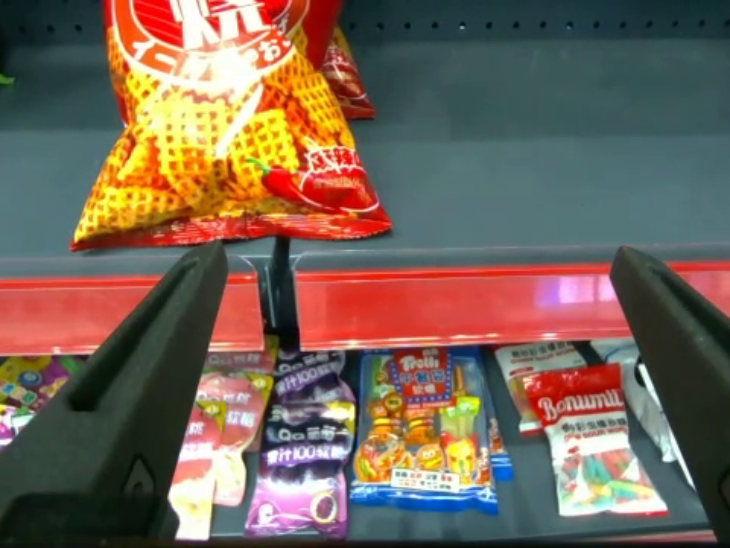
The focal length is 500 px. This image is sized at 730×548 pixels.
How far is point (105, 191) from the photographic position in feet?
0.688

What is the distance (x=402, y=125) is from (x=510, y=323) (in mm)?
144

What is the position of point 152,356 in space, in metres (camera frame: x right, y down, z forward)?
(-0.036, 0.014, 0.087)

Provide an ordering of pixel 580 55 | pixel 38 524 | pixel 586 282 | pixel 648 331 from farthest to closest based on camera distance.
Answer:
1. pixel 580 55
2. pixel 586 282
3. pixel 648 331
4. pixel 38 524

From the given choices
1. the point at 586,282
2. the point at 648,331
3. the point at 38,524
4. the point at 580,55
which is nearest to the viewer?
the point at 38,524

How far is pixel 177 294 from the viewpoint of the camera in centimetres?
10.3

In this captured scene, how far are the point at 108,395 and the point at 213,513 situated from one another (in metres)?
0.459

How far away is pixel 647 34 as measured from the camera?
39.6 cm

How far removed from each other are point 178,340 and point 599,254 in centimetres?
18.6

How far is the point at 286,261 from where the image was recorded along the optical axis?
232 millimetres

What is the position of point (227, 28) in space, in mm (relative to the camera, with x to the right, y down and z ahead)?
(-54, -96, 202)

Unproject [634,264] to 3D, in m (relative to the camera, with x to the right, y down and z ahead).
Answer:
(0.062, -0.002, 0.113)

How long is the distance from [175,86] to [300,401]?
15.82 inches

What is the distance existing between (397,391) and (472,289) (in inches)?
13.15

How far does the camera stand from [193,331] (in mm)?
105

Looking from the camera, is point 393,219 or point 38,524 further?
point 393,219

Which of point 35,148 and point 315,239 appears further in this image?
point 35,148

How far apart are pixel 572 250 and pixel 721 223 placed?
7.9 centimetres

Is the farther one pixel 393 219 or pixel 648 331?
pixel 393 219

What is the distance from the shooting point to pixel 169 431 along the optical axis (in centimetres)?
9.1

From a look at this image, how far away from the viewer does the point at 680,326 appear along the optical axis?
9.3 centimetres

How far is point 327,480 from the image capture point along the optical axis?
480mm

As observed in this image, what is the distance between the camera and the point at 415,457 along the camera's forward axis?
0.483 meters
